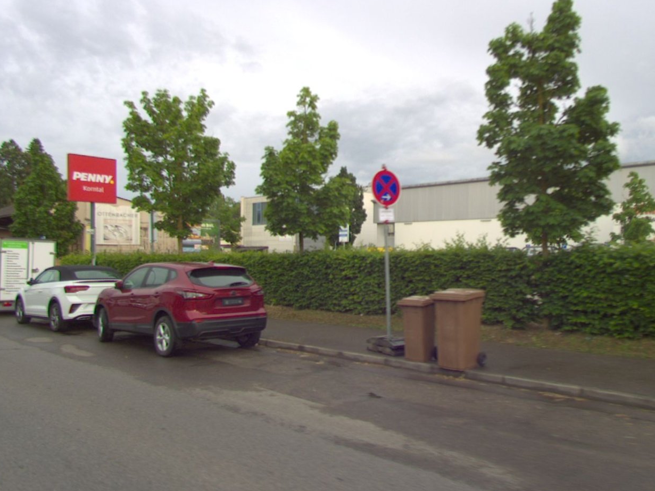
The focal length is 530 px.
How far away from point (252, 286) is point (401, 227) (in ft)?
156

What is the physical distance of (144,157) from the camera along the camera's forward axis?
19.5 metres

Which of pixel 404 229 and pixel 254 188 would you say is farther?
pixel 404 229

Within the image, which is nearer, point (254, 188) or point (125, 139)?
point (254, 188)

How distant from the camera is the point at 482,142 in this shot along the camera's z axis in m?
9.93

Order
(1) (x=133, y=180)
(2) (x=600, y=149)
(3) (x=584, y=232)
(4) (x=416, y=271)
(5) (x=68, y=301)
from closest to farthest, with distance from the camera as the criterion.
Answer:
(2) (x=600, y=149), (3) (x=584, y=232), (4) (x=416, y=271), (5) (x=68, y=301), (1) (x=133, y=180)

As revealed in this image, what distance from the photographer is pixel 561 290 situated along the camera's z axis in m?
8.96

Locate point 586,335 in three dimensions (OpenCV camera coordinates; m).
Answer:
(4.40, 1.49, 8.63)

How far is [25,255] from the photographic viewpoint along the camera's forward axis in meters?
17.4

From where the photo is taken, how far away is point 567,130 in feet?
27.2

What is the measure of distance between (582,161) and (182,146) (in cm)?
1375

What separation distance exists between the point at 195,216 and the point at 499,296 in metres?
13.6

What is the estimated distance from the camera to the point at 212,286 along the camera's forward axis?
9.15 metres

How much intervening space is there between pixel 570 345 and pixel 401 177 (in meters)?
3.86

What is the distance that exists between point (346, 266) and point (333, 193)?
2276 millimetres

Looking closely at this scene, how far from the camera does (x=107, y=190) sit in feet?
83.3

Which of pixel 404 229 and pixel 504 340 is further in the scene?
pixel 404 229

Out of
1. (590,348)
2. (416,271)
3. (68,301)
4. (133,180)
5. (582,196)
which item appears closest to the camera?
(590,348)

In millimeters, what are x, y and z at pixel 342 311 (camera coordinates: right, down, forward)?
(392, 1588, 13122)

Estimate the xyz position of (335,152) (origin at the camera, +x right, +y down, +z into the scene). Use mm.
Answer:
(243, -2494, 14839)

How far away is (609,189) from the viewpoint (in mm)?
9194

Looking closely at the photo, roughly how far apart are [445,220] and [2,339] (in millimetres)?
44662

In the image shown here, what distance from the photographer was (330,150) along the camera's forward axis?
14.2 m
